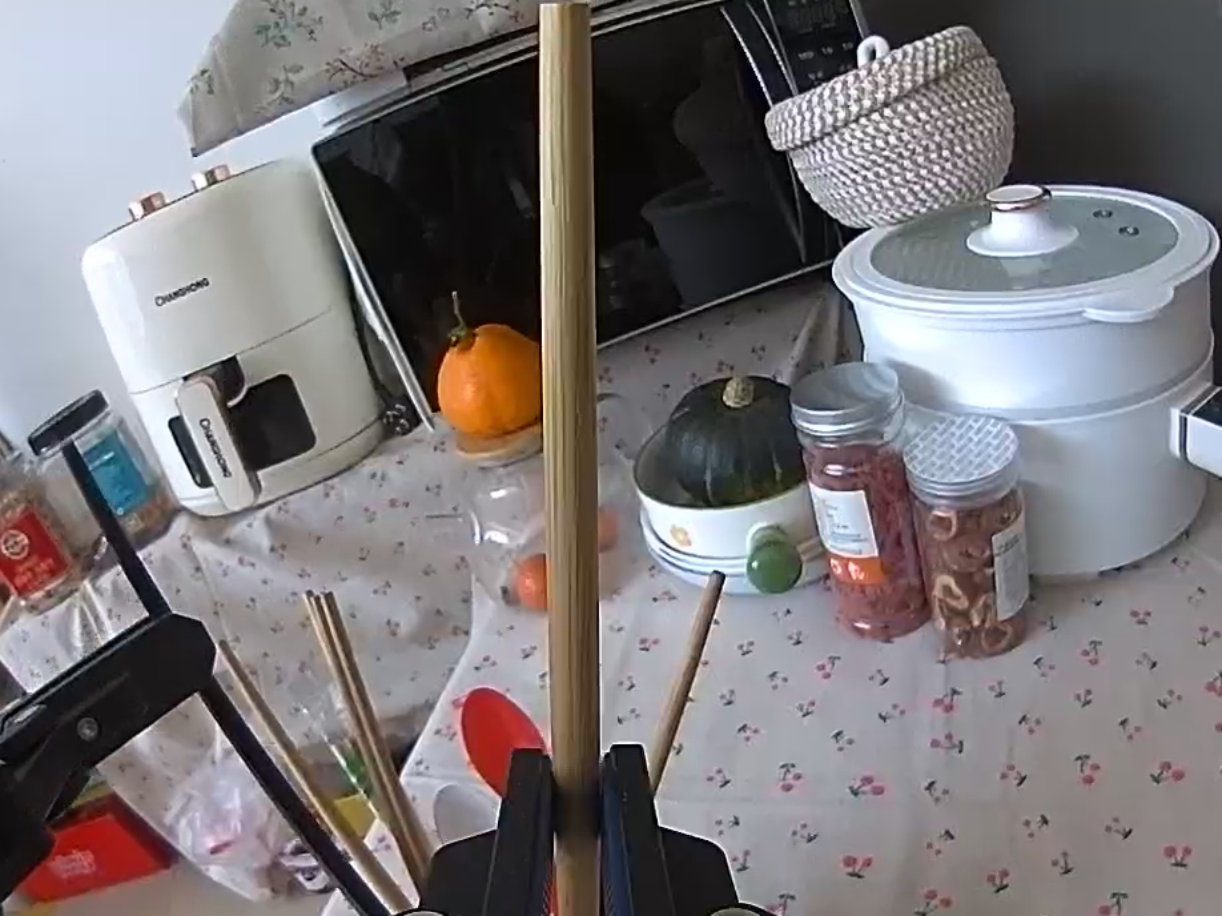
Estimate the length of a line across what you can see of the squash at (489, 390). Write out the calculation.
Real size ~ 7.4 cm
Opposite edges: (480, 437), (503, 325)
Apparent size = sqrt((503 - 480)**2 + (437 - 325)**2) = 114 px
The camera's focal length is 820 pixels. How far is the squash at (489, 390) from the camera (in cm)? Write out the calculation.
Distance from the camera = focal length * real size / apparent size = 820 * 7.4 / 114 = 53.2 cm
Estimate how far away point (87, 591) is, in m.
0.692
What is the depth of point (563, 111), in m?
0.087
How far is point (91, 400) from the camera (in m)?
0.687
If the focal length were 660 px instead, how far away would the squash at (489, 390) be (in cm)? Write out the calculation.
Distance from the camera = focal length * real size / apparent size = 660 * 7.4 / 114 = 42.8 cm
